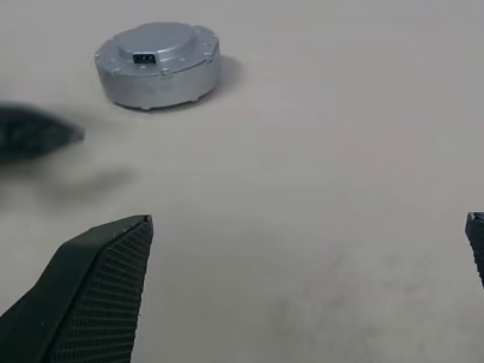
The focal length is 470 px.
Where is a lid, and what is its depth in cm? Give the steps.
Pixel: (158, 65)
Edges: (99, 74), (219, 55)
Size in the image = √((219 − 99)² + (74 − 55)²) = 121 px
Real size ≈ 8.4 cm
Distance from the camera = focal length × real size / size in the image = 470 × 8.4 / 121 = 32.6 cm
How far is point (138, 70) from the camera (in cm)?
30.7
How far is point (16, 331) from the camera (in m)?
0.062
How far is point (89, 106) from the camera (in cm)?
33.8
